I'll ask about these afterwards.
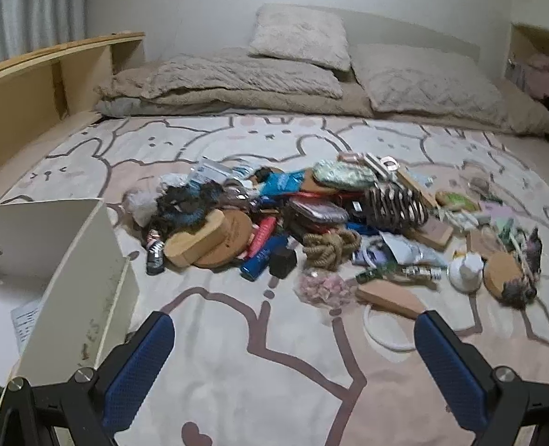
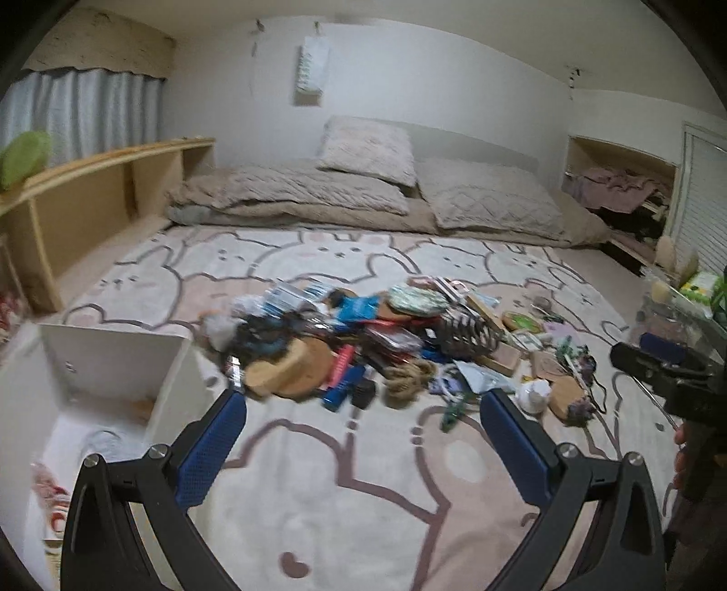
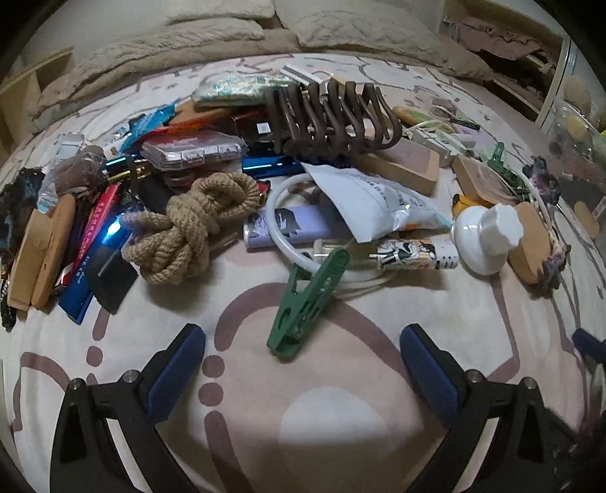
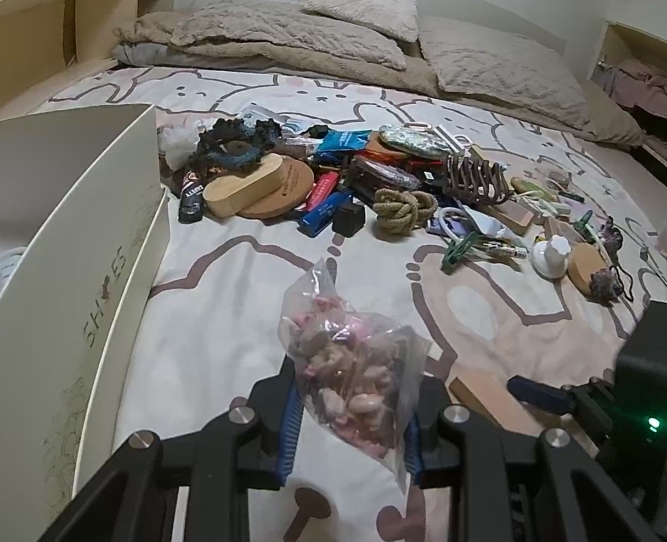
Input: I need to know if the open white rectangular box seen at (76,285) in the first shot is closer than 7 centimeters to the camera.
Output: no
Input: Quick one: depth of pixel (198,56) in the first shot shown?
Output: roughly 85.2 centimeters
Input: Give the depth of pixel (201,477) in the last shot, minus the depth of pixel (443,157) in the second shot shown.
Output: -110.1 centimeters
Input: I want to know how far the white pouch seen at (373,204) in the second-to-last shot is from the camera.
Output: roughly 10.8 centimeters
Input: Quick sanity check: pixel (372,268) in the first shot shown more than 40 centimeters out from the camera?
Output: no
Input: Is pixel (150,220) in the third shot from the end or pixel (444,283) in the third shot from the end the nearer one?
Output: pixel (444,283) in the third shot from the end
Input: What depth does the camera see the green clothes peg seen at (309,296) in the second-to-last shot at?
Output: roughly 9.2 centimeters
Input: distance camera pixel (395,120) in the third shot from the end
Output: roughly 106.0 centimeters
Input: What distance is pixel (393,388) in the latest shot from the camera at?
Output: roughly 9.4 centimeters
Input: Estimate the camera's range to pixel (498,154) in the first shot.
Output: roughly 68.8 centimeters
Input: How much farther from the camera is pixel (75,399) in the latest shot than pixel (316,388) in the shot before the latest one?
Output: 2.1 centimeters
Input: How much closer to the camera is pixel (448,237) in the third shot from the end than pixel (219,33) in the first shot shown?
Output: 18.3 centimeters
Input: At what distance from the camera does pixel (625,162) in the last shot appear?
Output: roughly 86.3 centimeters
